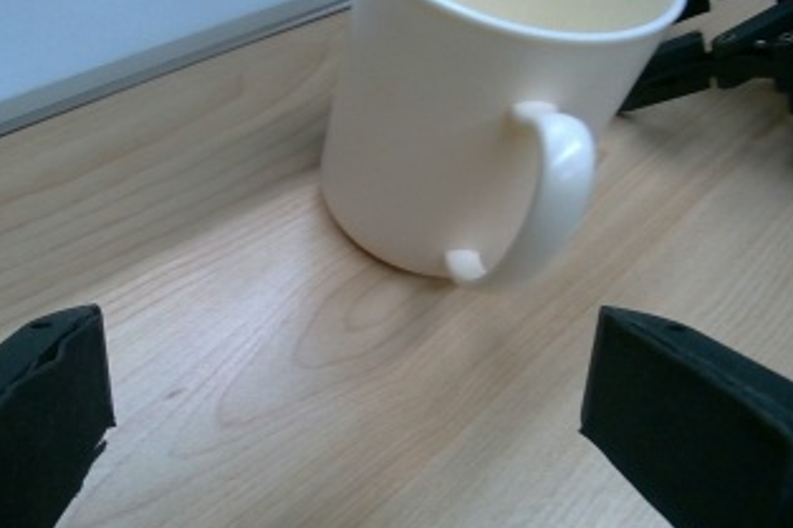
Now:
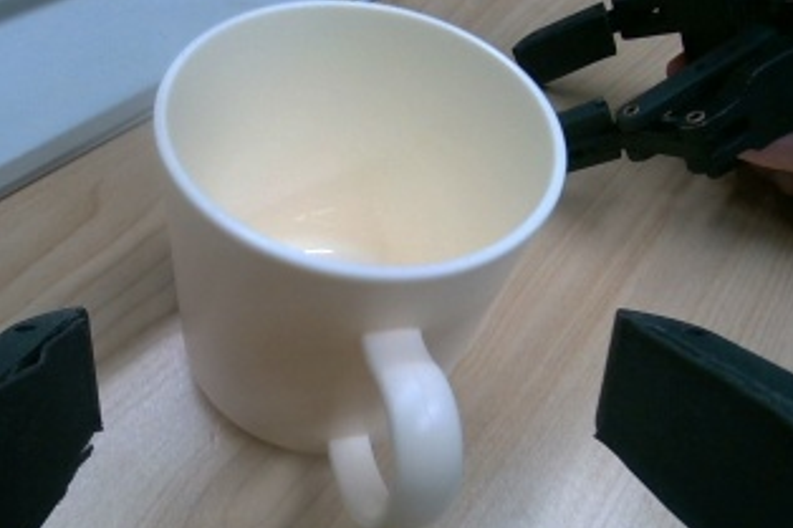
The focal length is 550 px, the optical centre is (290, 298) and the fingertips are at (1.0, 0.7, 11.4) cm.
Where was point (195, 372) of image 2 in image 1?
[330, 205]
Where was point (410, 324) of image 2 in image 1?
[550, 100]
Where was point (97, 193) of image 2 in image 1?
[243, 79]
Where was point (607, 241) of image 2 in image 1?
[687, 165]
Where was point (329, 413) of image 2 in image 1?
[455, 216]
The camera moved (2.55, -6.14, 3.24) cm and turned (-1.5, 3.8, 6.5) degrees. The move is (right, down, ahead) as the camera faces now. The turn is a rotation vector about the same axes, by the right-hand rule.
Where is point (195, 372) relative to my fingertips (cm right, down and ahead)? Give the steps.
In image 1: (330, 205)
Lens distortion: small
With the camera's turn undone = (330, 205) rotated by (1.5, -3.8, -6.5) degrees = (282, 188)
Shift in y = 188 - 372 = -184 px
Pixels from centre = 188 - 298 = -110 px
Depth = (focal length * move down - pixels from centre * move ahead) / shift = (550 * (-6.14) - (-110) * 3.24) / (-184) = (-3377 - (-356.4)) / (-184) = -3020.6 / (-184) = 16.4 cm
Right of the camera = (x - centre x) * depth / focal length = (195 - 290) * 16.4 / 550 = -2.8 cm
Down from the camera = (y - centre y) * depth / focal length = (372 - 298) * 16.4 / 550 = 2.2 cm
Offset = (right, down, depth) - fingertips = (-2.8, 2.2, 16.4) - (1.0, 0.7, 11.4) = (-3.8, 1.5, 5.0) cm
Between the fingers? no
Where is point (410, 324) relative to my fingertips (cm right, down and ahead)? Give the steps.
In image 1: (550, 100)
Lens distortion: small
With the camera's turn undone = (550, 100) rotated by (1.5, -3.8, -6.5) degrees = (485, 63)
Shift in y = 63 - 324 = -261 px
Pixels from centre = 63 - 298 = -235 px
Depth = (focal length * move down - pixels from centre * move ahead) / shift = (550 * (-6.14) - (-235) * 3.24) / (-261) = (-3377 - (-761.4)) / (-261) = -2615.6 / (-261) = 10.0 cm
Right of the camera = (x - centre x) * depth / focal length = (410 - 290) * 10.0 / 550 = 2.2 cm
Down from the camera = (y - centre y) * depth / focal length = (324 - 298) * 10.0 / 550 = 0.5 cm
Offset = (right, down, depth) - fingertips = (2.2, 0.5, 10.0) - (1.0, 0.7, 11.4) = (1.2, -0.2, -1.4) cm
Between the fingers? yes
